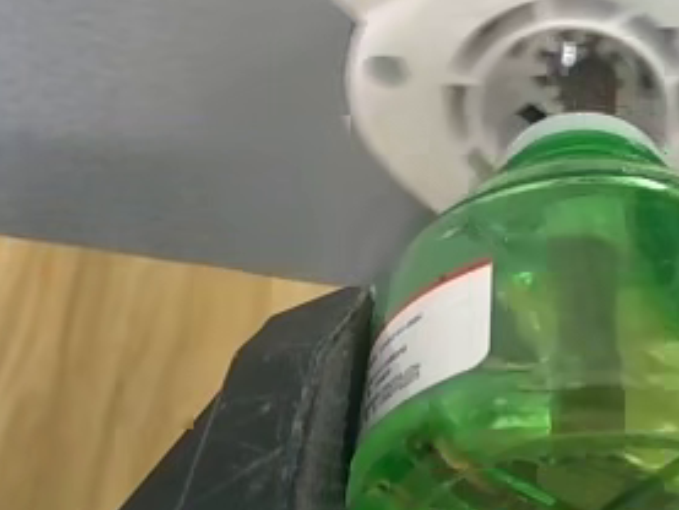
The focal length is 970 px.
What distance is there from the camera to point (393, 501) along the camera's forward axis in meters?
0.08

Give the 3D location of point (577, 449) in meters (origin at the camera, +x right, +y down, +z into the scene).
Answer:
(0.017, 0.014, 0.067)

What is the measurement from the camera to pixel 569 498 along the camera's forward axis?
72mm

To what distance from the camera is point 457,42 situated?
0.411ft

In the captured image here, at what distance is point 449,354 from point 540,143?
3.5 cm

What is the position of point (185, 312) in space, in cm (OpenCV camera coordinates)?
(-7.6, 2.9, 51.2)

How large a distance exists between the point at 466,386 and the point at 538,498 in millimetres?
11

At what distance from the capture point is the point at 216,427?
0.07 metres

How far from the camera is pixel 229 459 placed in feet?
0.23

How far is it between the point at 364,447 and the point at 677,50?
0.07m

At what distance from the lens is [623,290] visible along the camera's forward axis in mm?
73

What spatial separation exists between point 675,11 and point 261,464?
0.268 feet

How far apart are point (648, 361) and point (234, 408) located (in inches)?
1.20

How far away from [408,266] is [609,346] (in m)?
0.02

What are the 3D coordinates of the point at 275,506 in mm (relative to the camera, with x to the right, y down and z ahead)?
(-4, 16, 65)

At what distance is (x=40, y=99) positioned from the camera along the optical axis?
76.6 cm

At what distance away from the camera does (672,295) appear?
7.2 cm

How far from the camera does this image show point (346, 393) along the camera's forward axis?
81 mm
